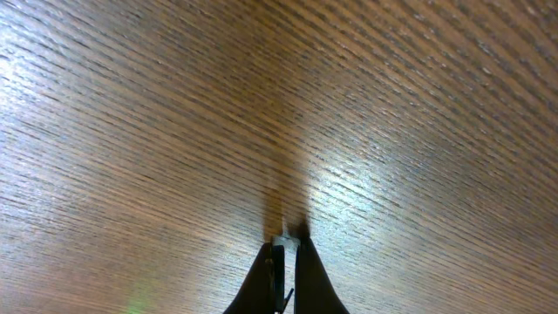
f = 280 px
The camera's distance to the surface at (268, 106) comes out to 7 cm.
Of the two, the surface at (143, 221) and the surface at (301, 82), the one nearest the camera is the surface at (301, 82).
The 3D distance between the surface at (143, 221) and the surface at (541, 100) comes to 11 cm.
Looking through the camera, the surface at (386, 169) is about 8 cm away.
Looking through the camera, the surface at (442, 127) is about 7 cm away.
